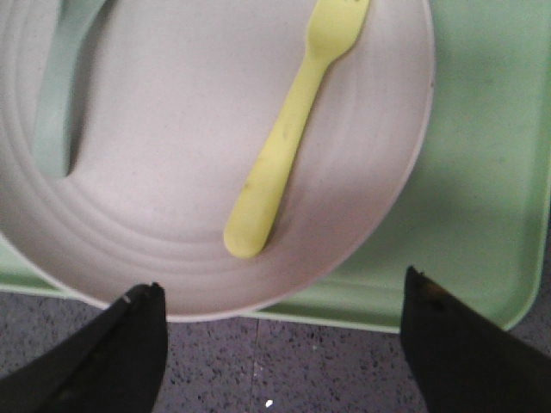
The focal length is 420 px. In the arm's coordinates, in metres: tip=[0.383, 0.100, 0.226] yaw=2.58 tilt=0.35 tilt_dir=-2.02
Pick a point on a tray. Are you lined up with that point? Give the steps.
Tray: pixel (467, 218)
Where the gripper would land: (290, 260)
Gap right in the image ≈ 0.094 m
Gap up in the image ≈ 0.016 m
Image right, in the arm's axes = (cos(yaw), sin(yaw)) = (cos(2.58), sin(2.58)) = (-0.846, 0.533)
Image up, in the arm's axes = (-sin(yaw), cos(yaw)) = (-0.533, -0.846)
Move = gap right × image right + gap up × image up = 0.094 × (-0.846, 0.533) + 0.016 × (-0.533, -0.846) = (-0.088, 0.037) m
Goal = tip + move = (0.383, 0.100) + (-0.088, 0.037) = (0.295, 0.137) m
Distance to move = √((-0.088)² + 0.037²) = 0.095 m
Lined up (within 0.02 m)? 0.095 ≥ 0.02, so no
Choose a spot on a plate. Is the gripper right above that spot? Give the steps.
Plate: pixel (182, 85)
Where the gripper would land: (290, 260)
Gap right in the image ≈ -0.053 m
Gap up in the image ≈ 0.090 m
Image right, in the arm's axes = (cos(yaw), sin(yaw)) = (cos(2.58), sin(2.58)) = (-0.846, 0.533)
Image up, in the arm's axes = (-sin(yaw), cos(yaw)) = (-0.533, -0.846)
Move = gap right × image right + gap up × image up = -0.053 × (-0.846, 0.533) + 0.090 × (-0.533, -0.846) = (-0.003, -0.104) m
Goal = tip + move = (0.383, 0.100) + (-0.003, -0.104) = (0.380, -0.004) m
Distance to move = √((-0.003)² + (-0.104)²) = 0.104 m
Lined up (within 0.02 m)? 0.104 ≥ 0.02, so no
